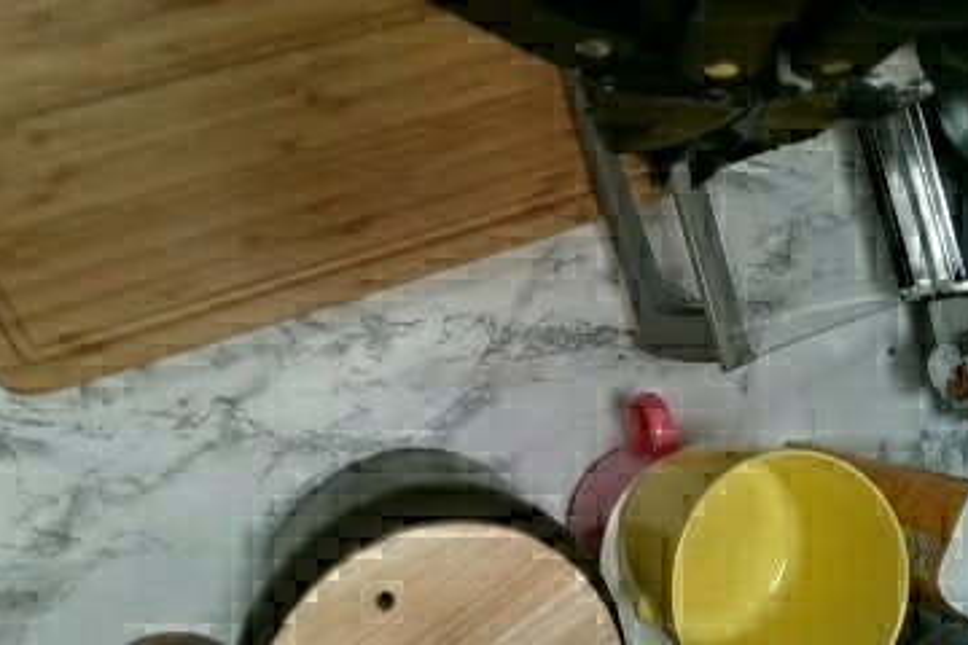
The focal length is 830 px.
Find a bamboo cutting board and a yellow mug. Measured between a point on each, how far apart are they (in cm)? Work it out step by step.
Bamboo cutting board: at (235, 159), depth ≈ 44.4 cm
Yellow mug: at (762, 541), depth ≈ 39.5 cm
Difference in the image plane ≈ 32.9 cm
Depth difference = 44.4 − 39.5 = 4.9 cm
Total distance = √(difference in the image plane² + depth difference²) = √(32.9² + 4.9²) = 33.3 cm
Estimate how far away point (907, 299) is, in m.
0.525
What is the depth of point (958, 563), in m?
0.357
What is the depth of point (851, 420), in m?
0.538
